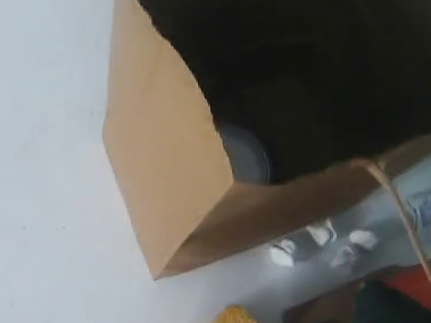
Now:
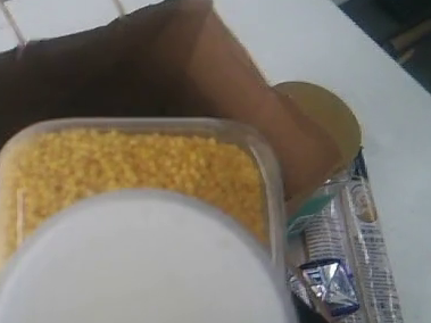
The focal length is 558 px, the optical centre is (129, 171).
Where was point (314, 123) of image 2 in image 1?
out of view
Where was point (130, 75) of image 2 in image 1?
out of view
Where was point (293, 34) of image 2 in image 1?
out of view
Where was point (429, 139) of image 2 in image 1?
out of view
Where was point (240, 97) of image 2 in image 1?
out of view
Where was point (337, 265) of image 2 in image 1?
out of view
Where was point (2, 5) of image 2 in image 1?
out of view
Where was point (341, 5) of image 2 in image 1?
out of view
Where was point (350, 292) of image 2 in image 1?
out of view
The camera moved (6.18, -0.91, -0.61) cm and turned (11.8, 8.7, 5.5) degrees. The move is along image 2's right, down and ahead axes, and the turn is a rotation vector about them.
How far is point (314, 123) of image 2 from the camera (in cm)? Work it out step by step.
Match in image 1: out of view, so can't triangulate
Estimated depth ≈ 34.3 cm
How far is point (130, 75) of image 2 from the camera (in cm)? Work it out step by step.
Match in image 1: out of view, so can't triangulate
Estimated depth ≈ 43.2 cm
